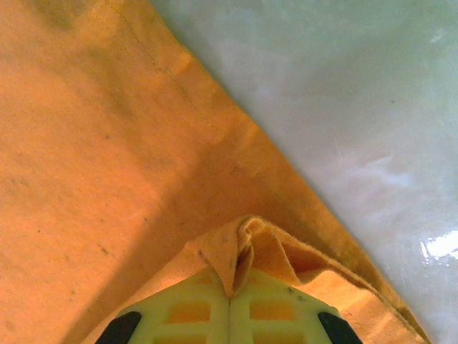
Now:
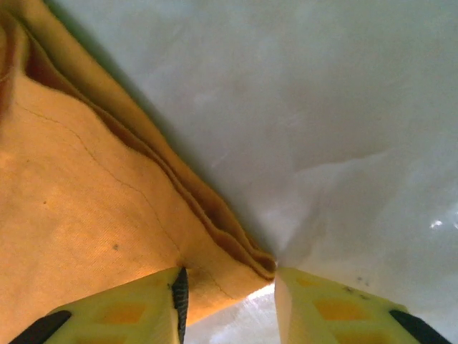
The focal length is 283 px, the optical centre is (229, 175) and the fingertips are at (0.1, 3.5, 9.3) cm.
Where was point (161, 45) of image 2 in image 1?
[379, 200]
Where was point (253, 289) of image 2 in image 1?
out of view
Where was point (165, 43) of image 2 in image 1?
[383, 199]
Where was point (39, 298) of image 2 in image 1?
out of view
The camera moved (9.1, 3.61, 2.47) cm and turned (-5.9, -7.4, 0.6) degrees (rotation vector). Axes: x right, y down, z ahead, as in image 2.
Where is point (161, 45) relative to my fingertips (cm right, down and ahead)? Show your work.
In image 1: (379, 200)
Lens distortion: small
Without the rotation = (379, 200) rotated by (5.9, 7.4, -0.6) degrees = (429, 170)
Parallax in x = 429 − 161 = 268 px
Pixels from centre = 429 − 229 = 200 px
Depth = (focal length × move right − pixels from centre × move ahead) / parallax = (283 × 9.1 − 200 × 2.47) / 268 = (2575.3 − 494) / 268 = 2081.3 / 268 = 7.8 cm
Right of the camera = (x − centre x) × depth / focal length = (161 − 229) × 7.8 / 283 = -1.9 cm
Down from the camera = (y − centre y) × depth / focal length = (45 − 175) × 7.8 / 283 = -3.6 cm
From the fingertips = (right, down, depth) − fingertips = (-1.9, -3.6, 7.8) − (0.1, 3.5, 9.3) = (-2.0, -7.1, -1.5) cm
Would closing now pinch that exact spot? no
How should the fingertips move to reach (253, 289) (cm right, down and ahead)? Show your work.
In image 1: out of view, so can't triangulate
Estimated depth ≈ 9.3 cm
Right of the camera = (x − centre x) × depth / focal length = (253 − 229) × 9.3 / 283 = 0.8 cm
Down from the camera = (y − centre y) × depth / focal length = (289 − 175) × 9.3 / 283 = 3.7 cm
From the fingertips = (right, down, depth) − fingertips = (0.8, 3.7, 9.3) − (0.1, 3.5, 9.3) = (0.7, 0.2, 0.0) cm
Would closing now pinch that exact spot? yes
